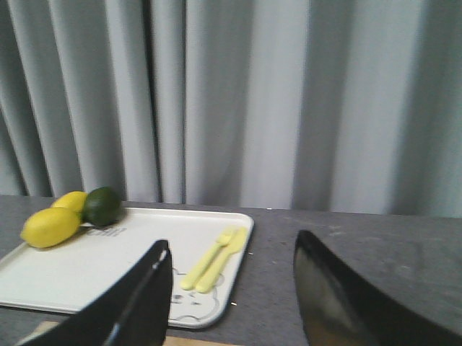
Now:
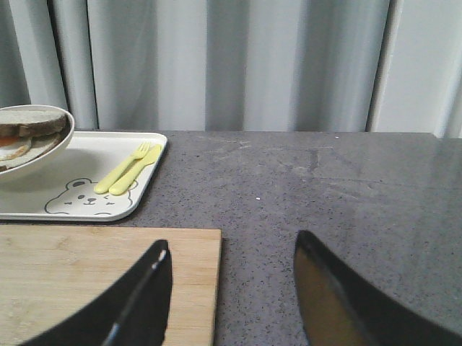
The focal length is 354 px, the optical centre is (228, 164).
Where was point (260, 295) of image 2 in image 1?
out of view
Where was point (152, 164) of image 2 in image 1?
[238, 253]
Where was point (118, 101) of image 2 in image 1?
[205, 177]
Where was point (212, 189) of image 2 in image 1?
hidden
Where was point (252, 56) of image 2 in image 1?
[342, 135]
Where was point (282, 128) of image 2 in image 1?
[377, 209]
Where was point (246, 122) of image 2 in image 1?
[335, 201]
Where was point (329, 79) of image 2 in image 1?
[433, 159]
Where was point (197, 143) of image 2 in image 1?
[283, 225]
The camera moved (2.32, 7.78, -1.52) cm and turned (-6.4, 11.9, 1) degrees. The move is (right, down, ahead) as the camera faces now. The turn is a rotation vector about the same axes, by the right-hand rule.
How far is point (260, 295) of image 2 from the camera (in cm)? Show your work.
Same point in image 1: out of view, so can't triangulate
Estimated depth ≈ 34.7 cm
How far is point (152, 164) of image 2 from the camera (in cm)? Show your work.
Same point in image 1: (238, 253)
Lens distortion: small
With the camera's turn undone = (238, 253) rotated by (6.4, -11.9, -1) degrees = (166, 213)
Parallax in y = 213 - 164 = 49 px
Pixels from centre = 213 - 164 = 49 px
Depth = (focal length * move down - pixels from centre * move ahead) / parallax = (354 * 7.78 - 49 * (-1.52)) / 49 = (2754.12 - (-74.48)) / 49 = 2828.6 / 49 = 57.7 cm
